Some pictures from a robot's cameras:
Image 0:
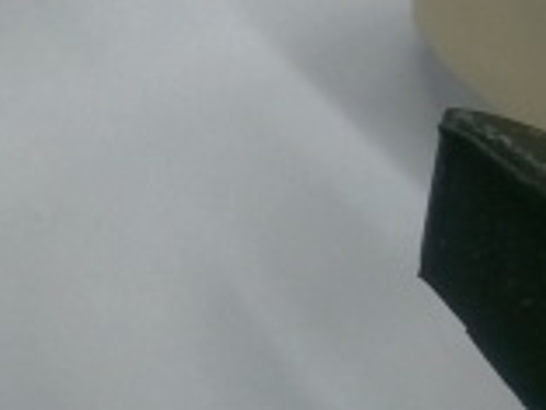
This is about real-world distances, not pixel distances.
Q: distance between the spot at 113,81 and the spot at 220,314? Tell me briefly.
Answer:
Straight line: 9.1 cm.
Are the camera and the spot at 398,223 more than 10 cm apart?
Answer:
yes
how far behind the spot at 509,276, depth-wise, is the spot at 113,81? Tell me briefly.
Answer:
Approximately 14.6 cm.
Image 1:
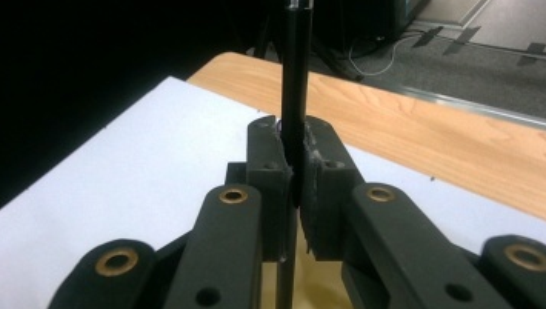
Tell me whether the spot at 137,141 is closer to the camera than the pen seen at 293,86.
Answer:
no
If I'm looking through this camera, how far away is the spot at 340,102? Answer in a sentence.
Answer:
That's 39.8 cm.
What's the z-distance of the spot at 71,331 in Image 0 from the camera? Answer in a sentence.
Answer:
That's 19.4 cm.
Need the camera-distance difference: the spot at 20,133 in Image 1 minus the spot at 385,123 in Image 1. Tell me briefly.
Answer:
Around 19.8 cm deeper.
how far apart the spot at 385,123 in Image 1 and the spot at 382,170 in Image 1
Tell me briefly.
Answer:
Around 8.2 cm, point to point.
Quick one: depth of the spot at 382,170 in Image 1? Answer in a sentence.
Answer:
I'd say 29.0 cm.
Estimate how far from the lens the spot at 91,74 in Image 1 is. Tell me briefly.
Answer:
Looks like 62.2 cm.
